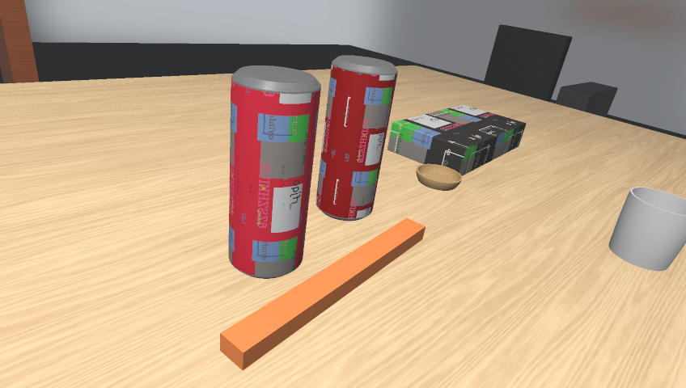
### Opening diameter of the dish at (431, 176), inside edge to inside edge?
2 inches.

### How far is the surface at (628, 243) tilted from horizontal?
86°.

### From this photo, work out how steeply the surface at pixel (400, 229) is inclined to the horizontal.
0°.

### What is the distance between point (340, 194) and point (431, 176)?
6 inches.

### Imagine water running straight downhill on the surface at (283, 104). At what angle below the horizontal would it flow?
90°.

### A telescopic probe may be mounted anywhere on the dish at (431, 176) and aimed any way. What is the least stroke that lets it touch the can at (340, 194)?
3 inches.

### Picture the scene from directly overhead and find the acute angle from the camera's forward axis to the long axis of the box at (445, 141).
37°.

